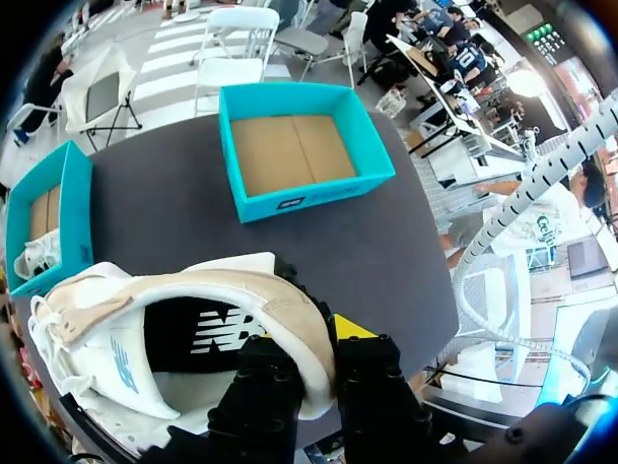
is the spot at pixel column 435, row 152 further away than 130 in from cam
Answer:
no
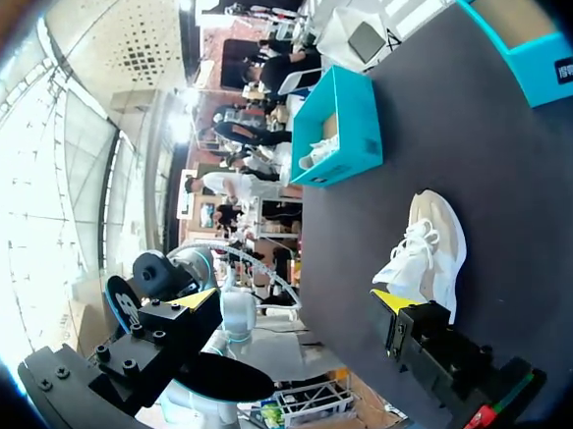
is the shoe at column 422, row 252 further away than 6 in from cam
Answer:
yes
